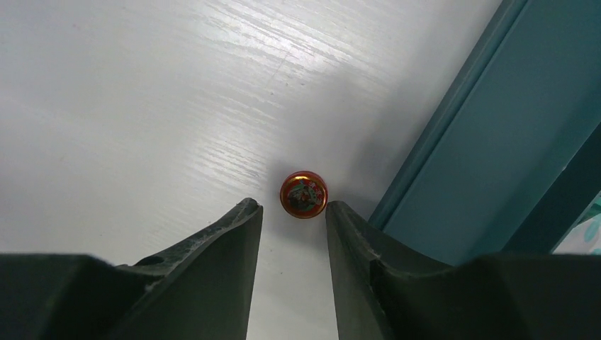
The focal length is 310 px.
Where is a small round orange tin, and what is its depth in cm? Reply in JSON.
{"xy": [303, 191], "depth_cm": 16.4}
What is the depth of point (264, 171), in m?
0.17
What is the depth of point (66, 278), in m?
0.03
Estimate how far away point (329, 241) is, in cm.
15.3
